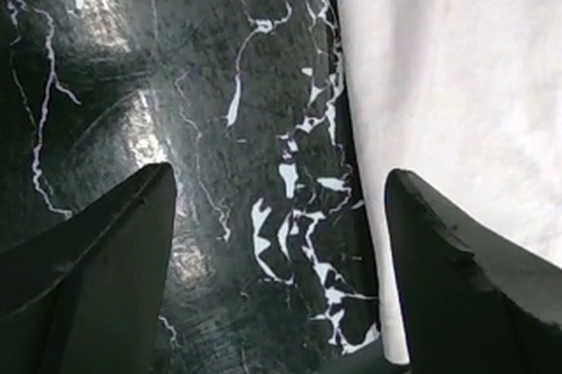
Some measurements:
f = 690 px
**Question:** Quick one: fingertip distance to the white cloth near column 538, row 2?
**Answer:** 19.8 centimeters away.

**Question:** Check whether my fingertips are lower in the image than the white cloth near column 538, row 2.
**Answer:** Yes.

